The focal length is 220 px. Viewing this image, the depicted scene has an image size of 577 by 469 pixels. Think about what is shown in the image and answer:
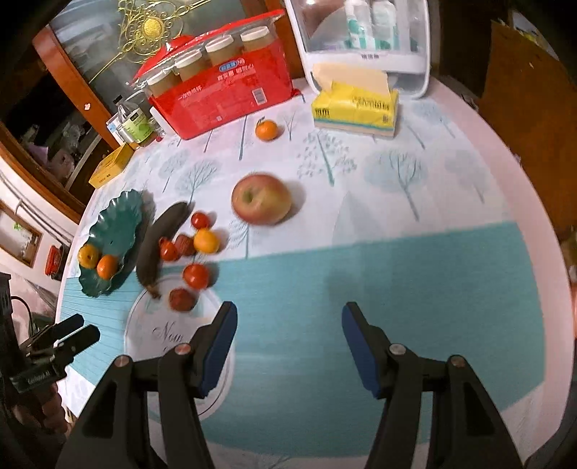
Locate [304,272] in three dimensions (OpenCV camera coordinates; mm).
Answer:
(17, 26, 236)

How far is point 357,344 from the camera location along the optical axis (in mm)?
87

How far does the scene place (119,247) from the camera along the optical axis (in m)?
0.335

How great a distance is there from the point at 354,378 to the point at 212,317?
0.557 ft

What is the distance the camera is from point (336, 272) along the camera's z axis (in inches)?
8.93

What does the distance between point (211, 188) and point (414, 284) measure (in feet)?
1.044

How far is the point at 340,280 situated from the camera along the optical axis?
222mm

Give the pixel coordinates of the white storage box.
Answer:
[364, 43]

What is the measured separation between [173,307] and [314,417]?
20.2 cm

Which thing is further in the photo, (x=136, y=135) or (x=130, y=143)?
(x=130, y=143)

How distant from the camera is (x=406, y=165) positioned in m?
0.263

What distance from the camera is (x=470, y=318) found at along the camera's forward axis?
0.165m

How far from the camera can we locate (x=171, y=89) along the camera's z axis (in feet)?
0.983

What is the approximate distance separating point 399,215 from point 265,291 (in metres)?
0.177

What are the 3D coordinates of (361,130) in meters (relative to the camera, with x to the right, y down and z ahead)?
(0.114, -0.187, 0.301)

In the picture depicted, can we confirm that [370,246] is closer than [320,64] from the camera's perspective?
Yes

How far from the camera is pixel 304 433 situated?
16.1 centimetres

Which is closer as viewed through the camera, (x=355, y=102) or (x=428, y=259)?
(x=428, y=259)
